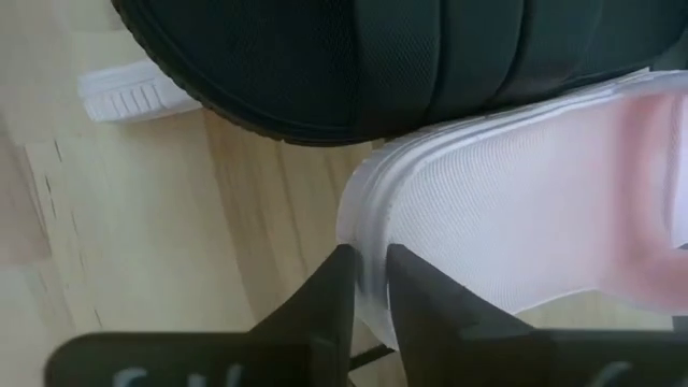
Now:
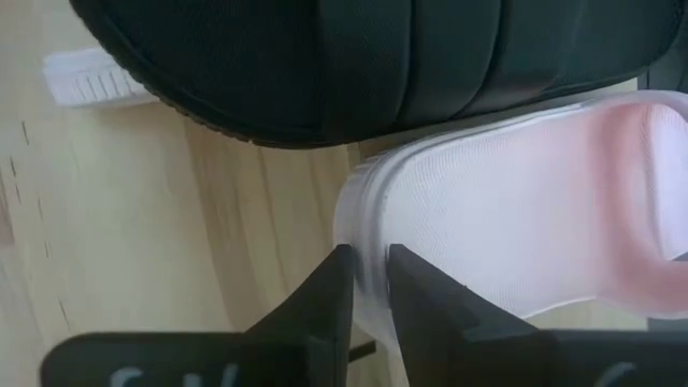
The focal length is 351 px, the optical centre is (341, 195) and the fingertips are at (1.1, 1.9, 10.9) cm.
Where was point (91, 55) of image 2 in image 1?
[124, 72]
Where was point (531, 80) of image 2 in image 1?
[554, 70]
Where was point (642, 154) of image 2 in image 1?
[667, 145]
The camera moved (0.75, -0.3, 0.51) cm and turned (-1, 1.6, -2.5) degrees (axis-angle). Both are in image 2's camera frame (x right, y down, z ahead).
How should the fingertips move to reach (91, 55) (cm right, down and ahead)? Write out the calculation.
Match in image 1: (124, 72)
Lens distortion: small
With the camera's turn undone = (124, 72) rotated by (1, -1.6, 2.5) degrees = (115, 53)
Parallax in x = 115 - 91 = 24 px
Pixels from centre = 115 - 341 = -226 px
Depth = (focal length * move right - pixels from centre * move ahead) / parallax = (351 * 0.75 - (-226) * 0.51) / 24 = (263.25 - (-115.26)) / 24 = 378.51 / 24 = 15.8 cm
Right of the camera: about -11.4 cm
Down from the camera: about -6.4 cm
Offset = (right, down, depth) - fingertips = (-11.4, -6.4, 15.8) - (1.1, 1.9, 10.9) = (-12.5, -8.3, 4.9) cm
Between the fingers? no
